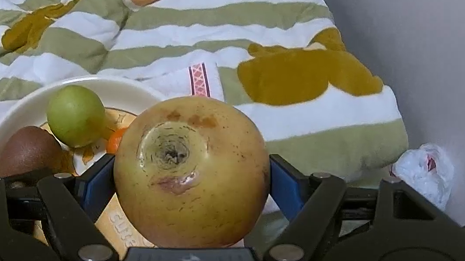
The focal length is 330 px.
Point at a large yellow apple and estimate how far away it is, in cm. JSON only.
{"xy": [191, 161], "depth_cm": 10.7}
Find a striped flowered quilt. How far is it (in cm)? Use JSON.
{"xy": [142, 1], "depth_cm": 75.9}
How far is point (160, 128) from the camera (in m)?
0.116
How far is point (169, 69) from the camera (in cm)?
56.4
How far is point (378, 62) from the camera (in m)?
0.767
